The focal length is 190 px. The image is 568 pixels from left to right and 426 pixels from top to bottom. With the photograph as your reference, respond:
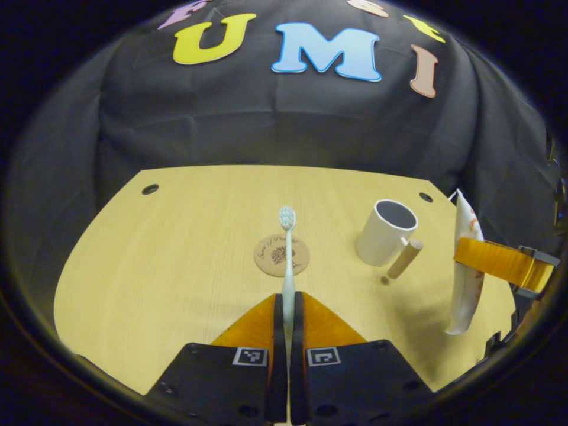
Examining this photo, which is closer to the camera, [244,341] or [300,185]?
[244,341]

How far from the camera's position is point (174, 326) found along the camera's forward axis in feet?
0.668

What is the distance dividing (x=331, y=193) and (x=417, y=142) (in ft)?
1.917

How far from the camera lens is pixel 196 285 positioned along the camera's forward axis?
27.3 cm

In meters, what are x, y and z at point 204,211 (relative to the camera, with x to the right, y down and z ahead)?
(-0.192, -0.005, 0.428)

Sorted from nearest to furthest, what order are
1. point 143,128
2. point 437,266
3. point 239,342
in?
1. point 239,342
2. point 437,266
3. point 143,128

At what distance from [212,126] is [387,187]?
2.366ft

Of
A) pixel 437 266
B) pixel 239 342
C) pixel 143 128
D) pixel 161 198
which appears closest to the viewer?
pixel 239 342

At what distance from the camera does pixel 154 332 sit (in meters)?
0.184

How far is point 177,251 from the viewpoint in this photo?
325mm

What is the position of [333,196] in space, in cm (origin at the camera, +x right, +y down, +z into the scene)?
(13.9, -5.2, 51.5)

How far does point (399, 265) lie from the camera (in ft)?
0.854

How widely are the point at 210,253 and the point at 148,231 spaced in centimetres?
18.5

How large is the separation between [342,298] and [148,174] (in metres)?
0.765

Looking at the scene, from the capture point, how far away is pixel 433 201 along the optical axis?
1.881 ft

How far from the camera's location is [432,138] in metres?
0.611

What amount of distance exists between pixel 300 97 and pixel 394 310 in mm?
786

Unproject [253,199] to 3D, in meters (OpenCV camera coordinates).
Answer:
(-0.079, -0.039, 0.482)

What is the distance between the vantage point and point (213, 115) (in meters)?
0.626

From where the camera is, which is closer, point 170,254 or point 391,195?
point 170,254

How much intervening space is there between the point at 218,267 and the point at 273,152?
1.961 ft

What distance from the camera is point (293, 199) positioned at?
0.493 metres

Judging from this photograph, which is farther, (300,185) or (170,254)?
(300,185)
